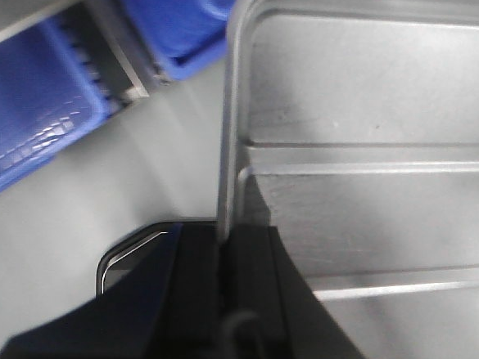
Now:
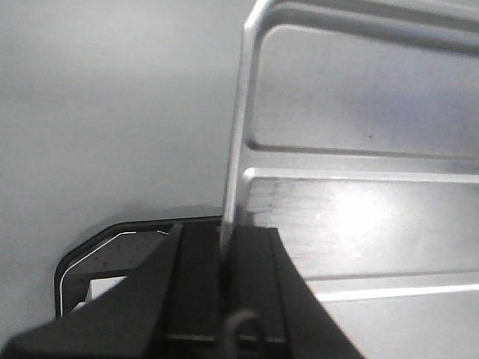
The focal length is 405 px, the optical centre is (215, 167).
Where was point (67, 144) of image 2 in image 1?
[110, 143]
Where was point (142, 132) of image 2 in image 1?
[183, 132]
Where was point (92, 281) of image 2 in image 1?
hidden
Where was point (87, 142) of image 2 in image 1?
[129, 142]
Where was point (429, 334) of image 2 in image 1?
out of view
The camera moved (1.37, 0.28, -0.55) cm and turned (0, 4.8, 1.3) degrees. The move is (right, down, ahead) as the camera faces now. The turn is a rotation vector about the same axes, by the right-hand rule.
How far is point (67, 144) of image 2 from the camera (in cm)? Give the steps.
Match in image 1: (110, 143)
Lens distortion: small
Corrected for the turn = (110, 143) rotated by (0, -4.8, -1.3) degrees = (72, 145)
Disparity in x = 72 - 67 = 5 px, too small to triangulate
Depth ≈ 95.9 cm
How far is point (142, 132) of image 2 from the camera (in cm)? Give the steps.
Match in image 1: (183, 132)
Lens distortion: small
Corrected for the turn = (183, 132) rotated by (0, -4.8, -1.3) degrees = (148, 133)
Disparity in x = 148 - 142 = 6 px, too small to triangulate
Depth ≈ 99.2 cm
